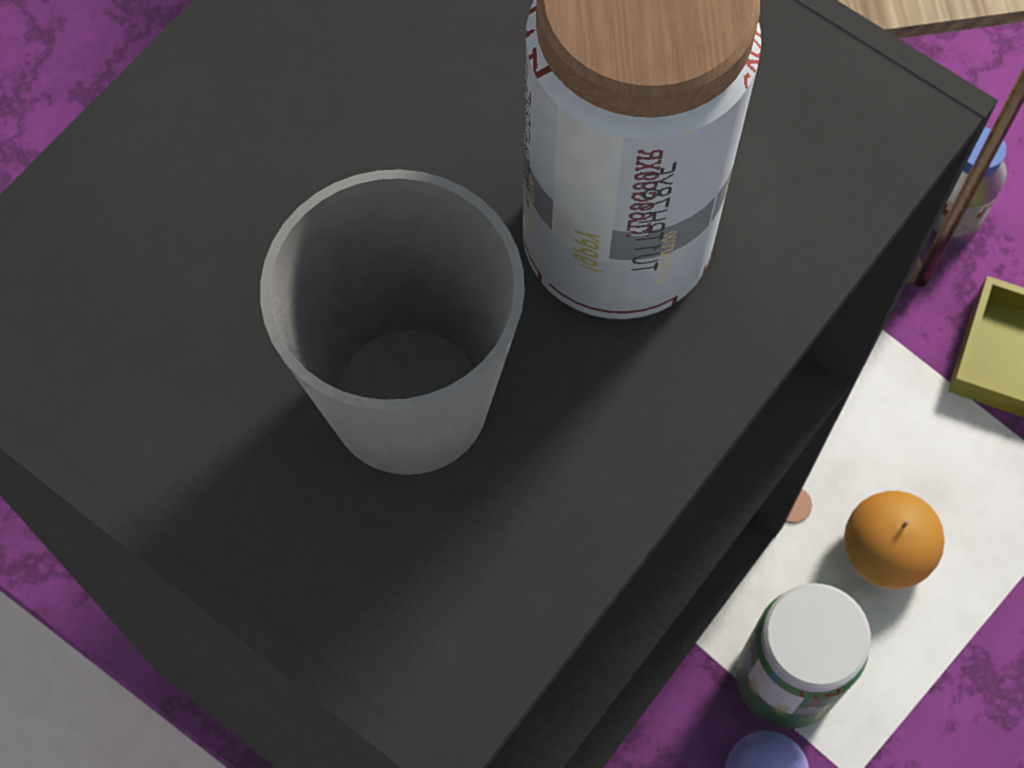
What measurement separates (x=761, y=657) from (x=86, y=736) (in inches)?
48.01

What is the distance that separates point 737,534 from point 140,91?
0.368m

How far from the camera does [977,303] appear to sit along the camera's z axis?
115.9 centimetres

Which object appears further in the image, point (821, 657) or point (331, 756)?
point (821, 657)

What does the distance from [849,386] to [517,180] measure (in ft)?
1.027

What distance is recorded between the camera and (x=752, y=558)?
3.609ft

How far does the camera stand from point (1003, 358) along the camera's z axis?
115.8 cm

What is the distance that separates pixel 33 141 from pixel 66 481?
710mm

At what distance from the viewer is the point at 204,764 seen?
1.984 meters

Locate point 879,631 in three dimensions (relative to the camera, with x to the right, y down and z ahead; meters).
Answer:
(0.233, 0.157, 1.092)

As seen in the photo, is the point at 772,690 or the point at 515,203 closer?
the point at 515,203

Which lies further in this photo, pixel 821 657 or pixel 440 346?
pixel 821 657

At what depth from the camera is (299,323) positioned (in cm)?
52.8

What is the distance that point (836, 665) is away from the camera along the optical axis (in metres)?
0.966

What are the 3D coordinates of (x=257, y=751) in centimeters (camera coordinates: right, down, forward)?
(-15.5, 22.3, 104.6)

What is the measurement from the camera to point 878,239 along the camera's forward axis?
1.980ft

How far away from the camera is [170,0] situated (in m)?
1.266
